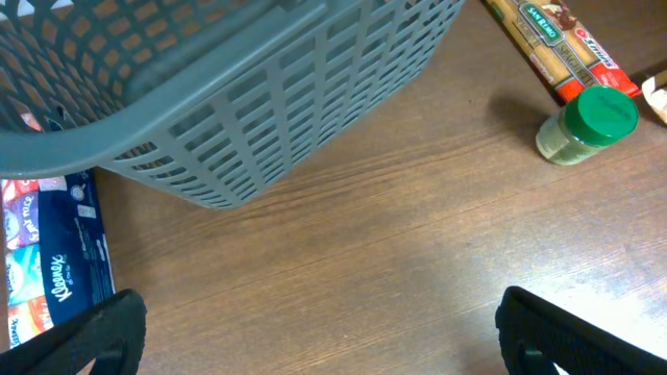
Question: Could you estimate how far point column 600, row 289 is from the camera?
A: 1202 mm
B: 569 mm
C: 827 mm
D: 391 mm
Answer: D: 391 mm

Question: What's the camera depth reading for point column 422, row 224?
A: 412 mm
B: 217 mm
Answer: A: 412 mm

Question: I want to know how far point column 40, row 223 is from point column 399, row 98.
A: 1290 mm
B: 257 mm
C: 440 mm
D: 753 mm
Answer: C: 440 mm

Question: What distance separates point column 651, row 19 from point column 616, row 351?
A: 705 mm
B: 1373 mm
C: 2675 mm
D: 362 mm
Answer: A: 705 mm

Question: Can you estimate how far point column 122, row 338 is from point column 600, row 289?
A: 484 mm
B: 699 mm
Answer: A: 484 mm

